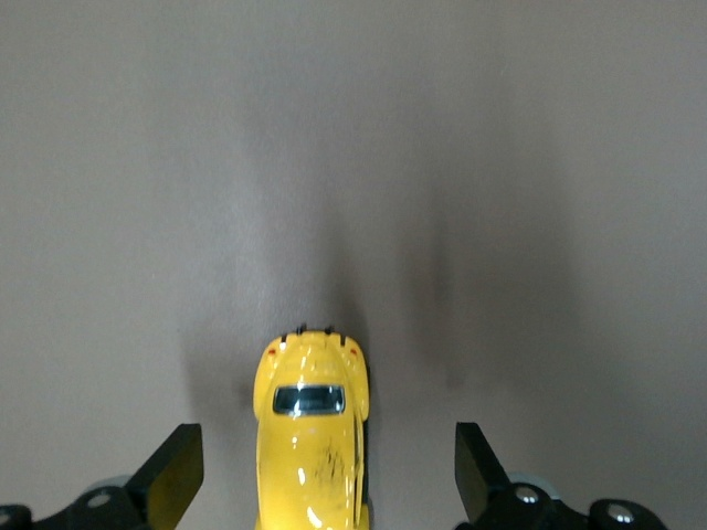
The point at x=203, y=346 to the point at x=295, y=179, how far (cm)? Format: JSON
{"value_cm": 8.1}
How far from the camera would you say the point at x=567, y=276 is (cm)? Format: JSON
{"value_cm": 18.5}
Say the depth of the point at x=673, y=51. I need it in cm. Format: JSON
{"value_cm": 18.4}
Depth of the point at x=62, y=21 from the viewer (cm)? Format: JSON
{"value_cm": 17.9}
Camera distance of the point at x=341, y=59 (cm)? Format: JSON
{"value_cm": 18.2}
